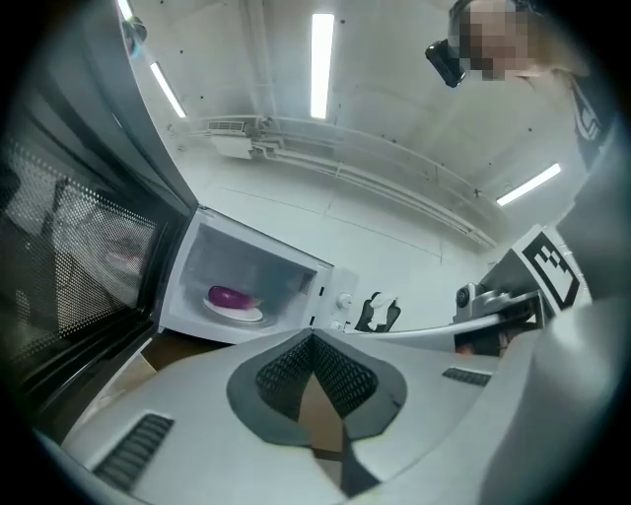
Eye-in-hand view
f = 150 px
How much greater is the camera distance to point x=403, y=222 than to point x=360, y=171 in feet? Roughly 1.5 ft
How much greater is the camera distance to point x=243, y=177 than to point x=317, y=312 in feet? Roughly 7.6 ft
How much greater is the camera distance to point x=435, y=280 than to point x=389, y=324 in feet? Roughly 2.3 ft
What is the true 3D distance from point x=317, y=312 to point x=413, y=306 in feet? Roughly 8.3 ft
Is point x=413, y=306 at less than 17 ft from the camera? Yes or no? Yes
